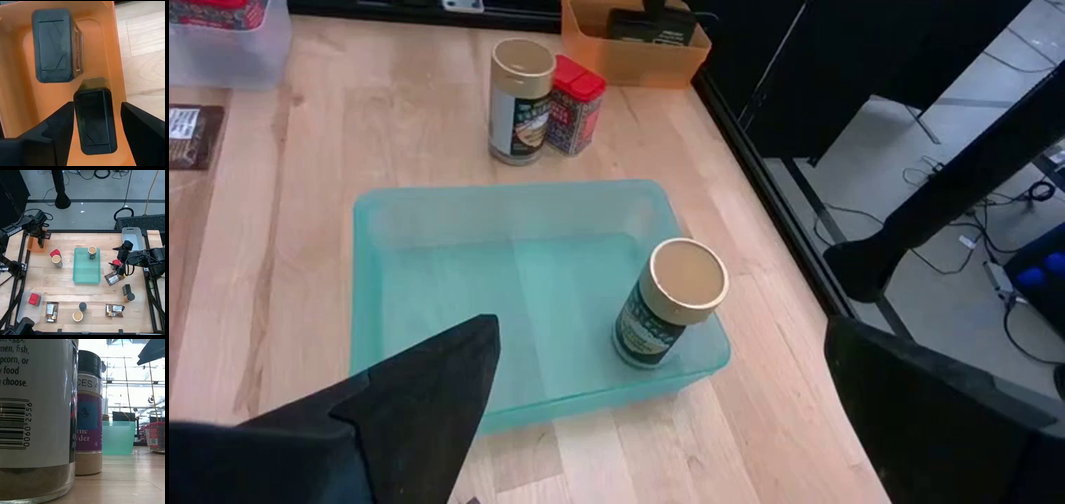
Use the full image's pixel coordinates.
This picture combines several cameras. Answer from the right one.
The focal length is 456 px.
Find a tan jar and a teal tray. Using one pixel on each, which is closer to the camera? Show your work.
Tan jar: pixel (669, 302), depth ~ 29.9 cm
Teal tray: pixel (421, 223), depth ~ 37.0 cm
Compare the depths: 29.9 < 37.0
Answer: tan jar
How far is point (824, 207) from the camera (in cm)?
191.2
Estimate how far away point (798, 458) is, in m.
0.373
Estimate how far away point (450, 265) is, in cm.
39.4
